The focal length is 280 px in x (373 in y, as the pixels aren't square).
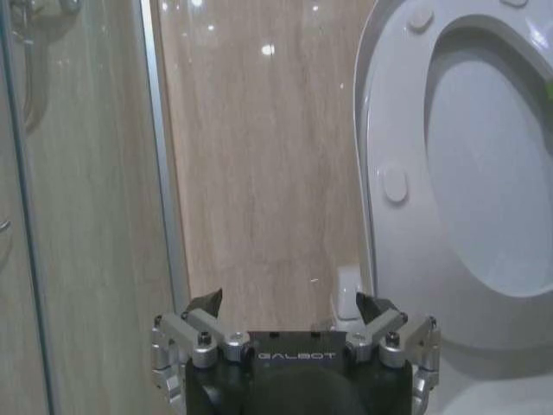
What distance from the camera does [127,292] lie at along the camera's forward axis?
68.6 cm

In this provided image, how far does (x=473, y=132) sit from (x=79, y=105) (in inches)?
33.23

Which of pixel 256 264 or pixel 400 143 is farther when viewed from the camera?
pixel 256 264

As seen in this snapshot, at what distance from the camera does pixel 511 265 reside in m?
0.41

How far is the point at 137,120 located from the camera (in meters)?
0.68

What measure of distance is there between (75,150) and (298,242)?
0.58 m

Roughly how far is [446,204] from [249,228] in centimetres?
44.5

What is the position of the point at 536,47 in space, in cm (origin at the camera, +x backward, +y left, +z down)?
(-37.8, -35.5, -17.2)

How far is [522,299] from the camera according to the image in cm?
36.7

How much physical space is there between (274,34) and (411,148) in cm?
47.6

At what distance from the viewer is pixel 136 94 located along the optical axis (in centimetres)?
67.3

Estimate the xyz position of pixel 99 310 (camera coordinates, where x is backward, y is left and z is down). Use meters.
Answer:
(-0.699, 0.448, 0.181)

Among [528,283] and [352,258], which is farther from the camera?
[352,258]

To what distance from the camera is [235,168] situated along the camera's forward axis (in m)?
0.72

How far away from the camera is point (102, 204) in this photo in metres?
0.69

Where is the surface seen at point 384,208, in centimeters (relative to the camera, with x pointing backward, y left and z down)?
(-38.3, -14.6, -0.6)

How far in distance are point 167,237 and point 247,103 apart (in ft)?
1.05

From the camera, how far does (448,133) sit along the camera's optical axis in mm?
427

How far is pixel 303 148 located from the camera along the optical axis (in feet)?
2.31

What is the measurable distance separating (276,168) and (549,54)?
509 millimetres

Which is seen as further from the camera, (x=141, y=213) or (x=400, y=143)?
(x=141, y=213)
